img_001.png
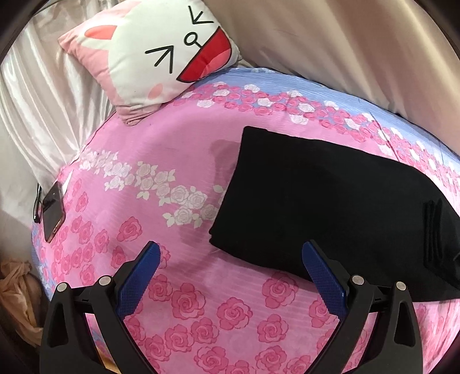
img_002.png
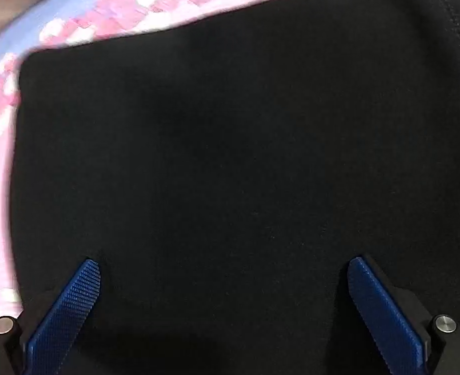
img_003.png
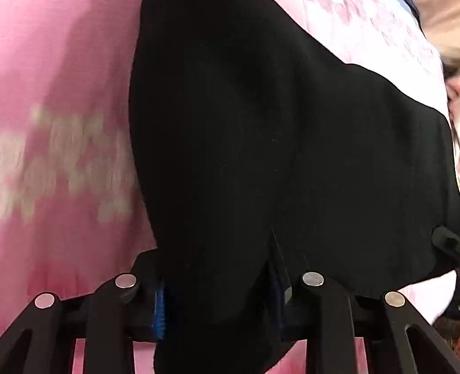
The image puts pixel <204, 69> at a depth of 0.123 metres.
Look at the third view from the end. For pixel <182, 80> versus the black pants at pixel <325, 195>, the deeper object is pixel <182, 80>.
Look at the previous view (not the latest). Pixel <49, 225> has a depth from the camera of 0.143 metres.
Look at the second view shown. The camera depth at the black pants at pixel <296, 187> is 0.125 metres.
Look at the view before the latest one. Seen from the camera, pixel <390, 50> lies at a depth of 0.130 metres.
